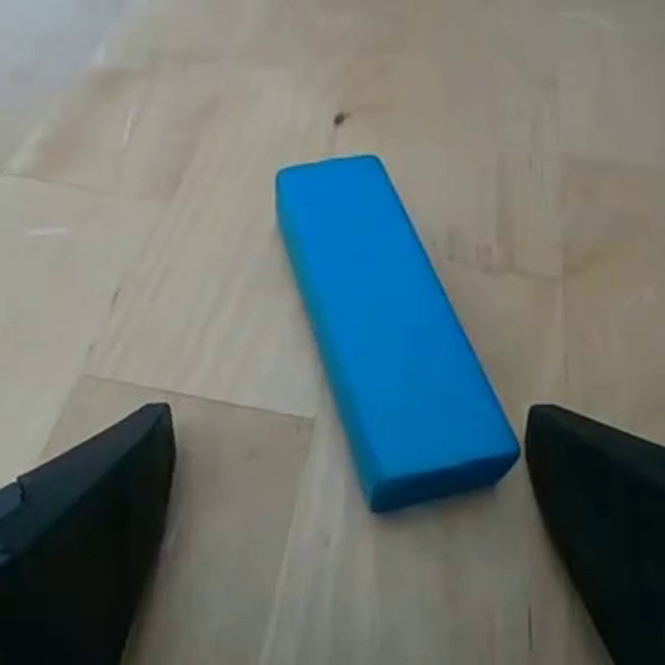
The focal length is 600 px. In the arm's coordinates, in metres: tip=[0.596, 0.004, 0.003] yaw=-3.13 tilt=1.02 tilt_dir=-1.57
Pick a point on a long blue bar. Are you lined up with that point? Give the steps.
Long blue bar: at (392, 331)
Where the gripper would land if it went straight down: (344, 442)
Offset right in the image ≈ 0.008 m
Offset up in the image ≈ 0.015 m
Image right, in the arm's axes = (cos(yaw), sin(yaw)) = (cos(-3.13), sin(-3.13)) = (-1.000, -0.012)
Image up, in the arm's axes = (-sin(yaw), cos(yaw)) = (0.012, -1.000)
Move = offset right × image right + offset up × image up = 0.008 × (-1.000, -0.012) + 0.015 × (0.012, -1.000) = (-0.008, -0.015) m
Goal = tip + move = (0.596, 0.004) + (-0.008, -0.015) = (0.588, -0.011) m
Length of the move = √((-0.008)² + (-0.015)²) = 0.017 m
Lined up (within 0.02 m)? 0.017 < 0.02, so yes
